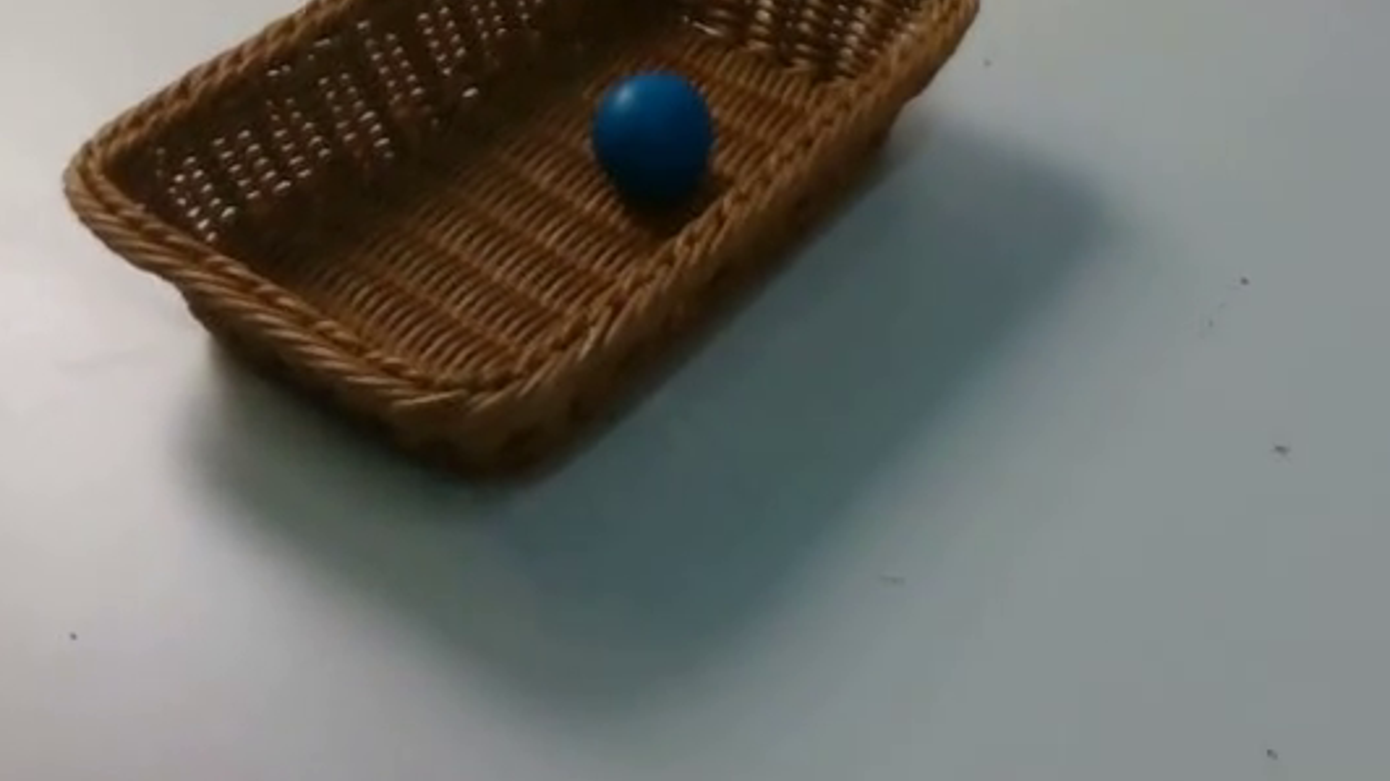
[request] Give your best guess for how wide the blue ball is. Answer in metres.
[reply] 0.043 meters
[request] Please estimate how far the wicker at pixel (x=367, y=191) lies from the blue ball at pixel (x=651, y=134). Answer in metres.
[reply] 0.113 meters
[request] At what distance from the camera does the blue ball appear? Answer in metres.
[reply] 0.564 meters
